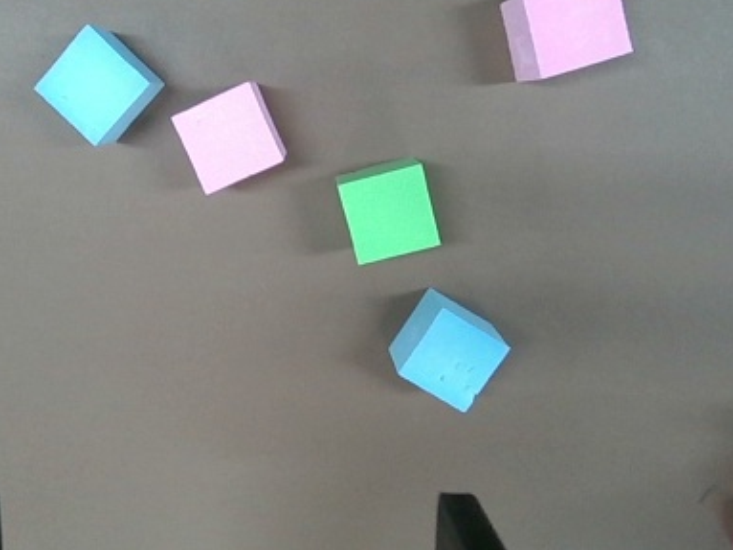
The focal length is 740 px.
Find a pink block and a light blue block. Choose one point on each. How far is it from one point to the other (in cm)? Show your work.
Pink block: pixel (567, 25), depth: about 49.5 cm
Light blue block: pixel (98, 85), depth: about 52.0 cm
Gap in the image plane: about 32.1 cm
Depth gap = 52.0 - 49.5 = 2.5 cm
Distance = sqrt(gap in the image plane^2 + depth gap^2) = sqrt(32.1^2 + 2.5^2) = 32.2 cm
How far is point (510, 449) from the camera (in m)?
0.62
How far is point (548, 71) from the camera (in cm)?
50.1
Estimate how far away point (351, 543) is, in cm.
65.0
